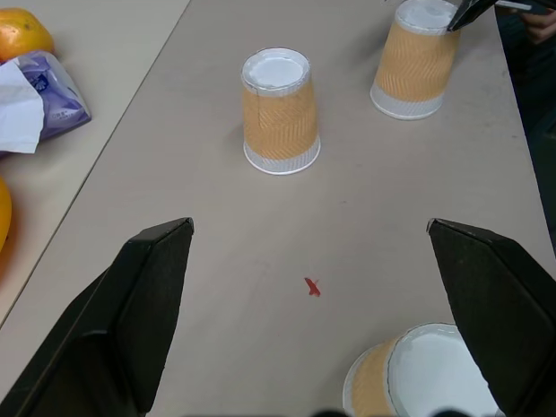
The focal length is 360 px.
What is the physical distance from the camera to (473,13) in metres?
0.276

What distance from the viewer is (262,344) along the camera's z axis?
0.237 m

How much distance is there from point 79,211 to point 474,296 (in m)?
0.319

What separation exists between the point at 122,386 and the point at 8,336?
261 mm

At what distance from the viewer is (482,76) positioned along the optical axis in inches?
14.42

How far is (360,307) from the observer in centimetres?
24.4

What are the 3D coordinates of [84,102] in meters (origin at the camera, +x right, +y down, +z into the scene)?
(-0.214, -0.118, 0.389)

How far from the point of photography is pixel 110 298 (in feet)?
0.208

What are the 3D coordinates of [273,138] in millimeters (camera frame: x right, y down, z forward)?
(-3, -57, 286)

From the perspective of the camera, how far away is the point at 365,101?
0.357 meters

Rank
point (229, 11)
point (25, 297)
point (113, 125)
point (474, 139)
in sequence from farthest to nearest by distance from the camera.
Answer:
point (229, 11)
point (113, 125)
point (474, 139)
point (25, 297)

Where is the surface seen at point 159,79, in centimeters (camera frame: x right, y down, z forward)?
(-13.5, -14.7, 40.0)

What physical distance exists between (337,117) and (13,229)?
311 millimetres

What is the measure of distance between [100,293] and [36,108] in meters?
0.336

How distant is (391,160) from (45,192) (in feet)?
1.043

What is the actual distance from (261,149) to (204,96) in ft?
0.403

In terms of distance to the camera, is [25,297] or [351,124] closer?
[25,297]

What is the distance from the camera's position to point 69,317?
0.062 meters

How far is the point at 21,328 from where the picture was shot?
0.844 ft

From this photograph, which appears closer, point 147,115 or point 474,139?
point 474,139

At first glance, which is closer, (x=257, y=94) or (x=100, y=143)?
(x=257, y=94)

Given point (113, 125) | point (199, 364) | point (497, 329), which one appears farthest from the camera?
point (113, 125)

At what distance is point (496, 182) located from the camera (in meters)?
0.293
